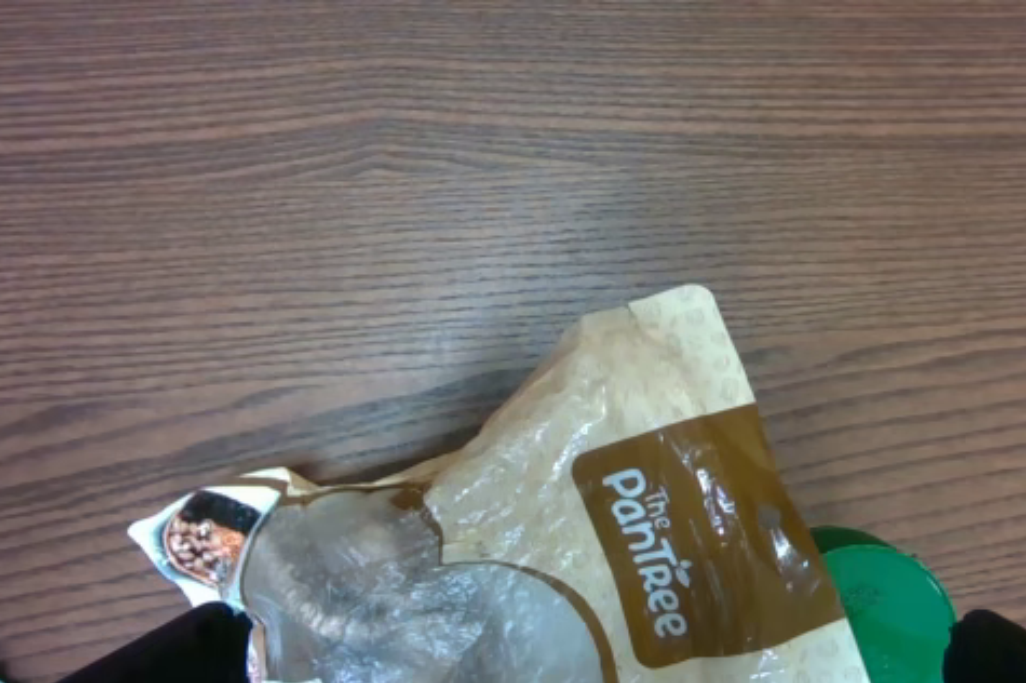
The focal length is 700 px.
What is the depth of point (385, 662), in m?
0.223
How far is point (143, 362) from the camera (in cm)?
26.0
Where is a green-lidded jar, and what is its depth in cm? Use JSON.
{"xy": [895, 601], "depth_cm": 21.0}
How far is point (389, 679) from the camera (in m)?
0.224
